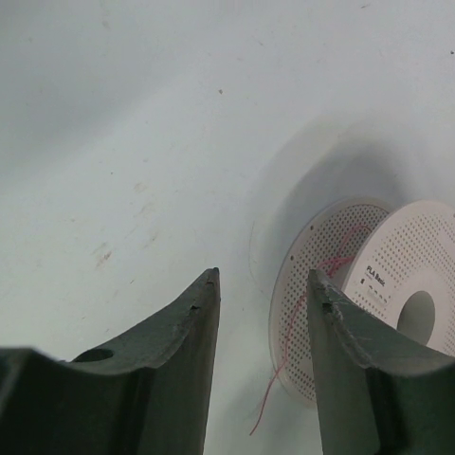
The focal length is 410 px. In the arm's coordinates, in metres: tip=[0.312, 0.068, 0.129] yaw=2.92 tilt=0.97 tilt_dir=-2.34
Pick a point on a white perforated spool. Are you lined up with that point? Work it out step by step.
White perforated spool: pixel (355, 212)
Where the gripper would land if lowered vertically: (142, 245)
Offset right in the image ≈ 0.192 m
Offset up in the image ≈ 0.013 m
Image right, in the arm's axes = (cos(yaw), sin(yaw)) = (cos(2.92), sin(2.92)) = (-0.976, 0.220)
Image up, in the arm's axes = (-sin(yaw), cos(yaw)) = (-0.220, -0.976)
Move = offset right × image right + offset up × image up = 0.192 × (-0.976, 0.220) + 0.013 × (-0.220, -0.976) = (-0.190, 0.030) m
New position = tip + move = (0.312, 0.068) + (-0.190, 0.030) = (0.122, 0.098) m
Distance to move = √((-0.190)² + 0.030²) = 0.192 m
Lined up (within 0.02 m)? 0.192 ≥ 0.02, so no
